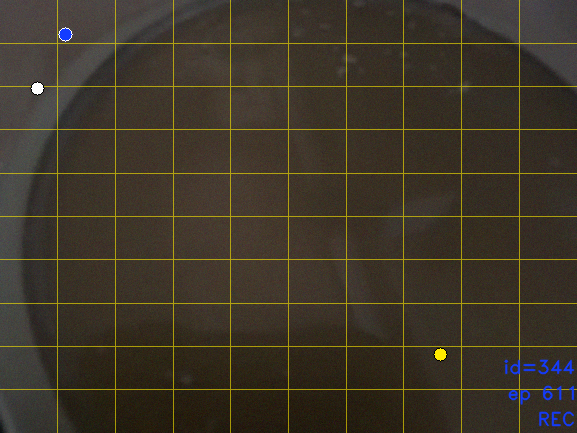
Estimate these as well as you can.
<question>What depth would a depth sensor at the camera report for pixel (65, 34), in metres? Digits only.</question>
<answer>0.219</answer>
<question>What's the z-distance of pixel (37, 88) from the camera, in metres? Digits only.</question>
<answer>0.202</answer>
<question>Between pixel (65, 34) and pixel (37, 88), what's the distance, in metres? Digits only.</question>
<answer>0.033</answer>
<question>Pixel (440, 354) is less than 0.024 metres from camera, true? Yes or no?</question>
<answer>No</answer>
